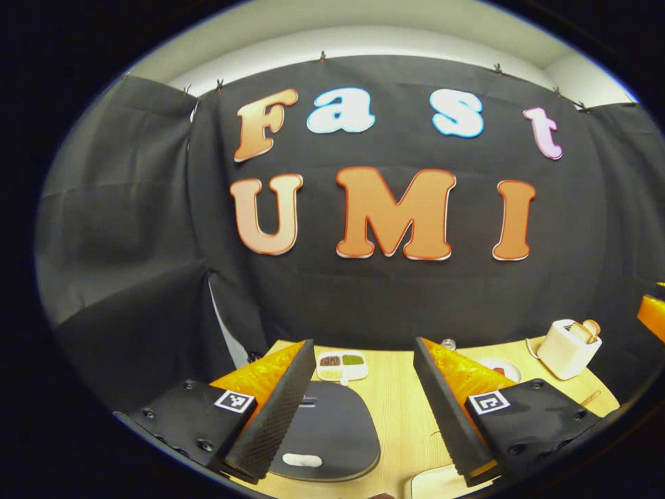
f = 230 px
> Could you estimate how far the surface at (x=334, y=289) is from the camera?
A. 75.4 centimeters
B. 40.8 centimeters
A
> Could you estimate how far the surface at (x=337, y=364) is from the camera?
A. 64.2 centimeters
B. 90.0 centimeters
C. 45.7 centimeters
A
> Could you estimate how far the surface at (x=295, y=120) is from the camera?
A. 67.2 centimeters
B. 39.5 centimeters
A
